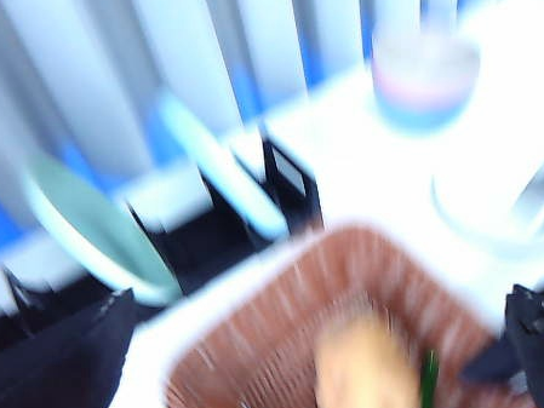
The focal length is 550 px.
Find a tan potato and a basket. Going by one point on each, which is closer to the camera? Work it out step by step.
Tan potato: pixel (368, 402), depth ≈ 36.0 cm
Basket: pixel (242, 406), depth ≈ 46.1 cm
Compare the depths: 36.0 < 46.1
Closer: tan potato
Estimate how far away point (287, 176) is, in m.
0.699
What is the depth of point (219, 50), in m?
0.761
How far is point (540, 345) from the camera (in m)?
0.107
